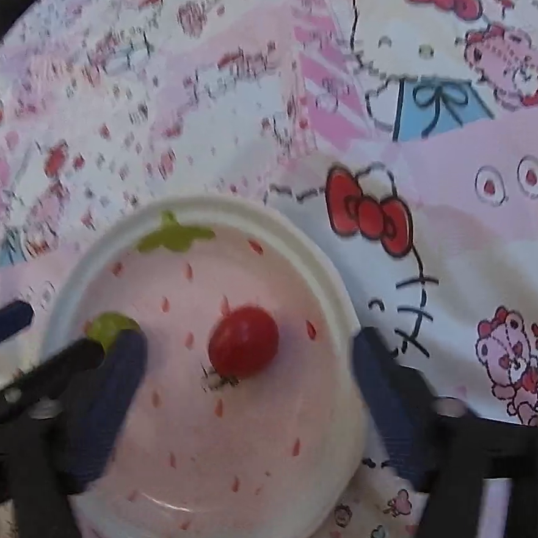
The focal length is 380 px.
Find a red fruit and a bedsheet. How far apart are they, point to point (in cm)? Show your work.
Red fruit: pixel (243, 342), depth: about 15.5 cm
Bedsheet: pixel (474, 61), depth: about 15.1 cm
Offset in the image plane: about 17.8 cm
Depth offset = 15.5 - 15.1 = 0.4 cm
Straight-line distance = sqrt(offset in the image plane^2 + depth offset^2) = sqrt(17.8^2 + 0.4^2) = 17.8 cm
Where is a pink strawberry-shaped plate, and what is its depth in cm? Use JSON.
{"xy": [217, 480], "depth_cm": 15.9}
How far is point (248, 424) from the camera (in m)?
0.16
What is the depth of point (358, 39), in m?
0.19
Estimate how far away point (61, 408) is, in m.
0.08
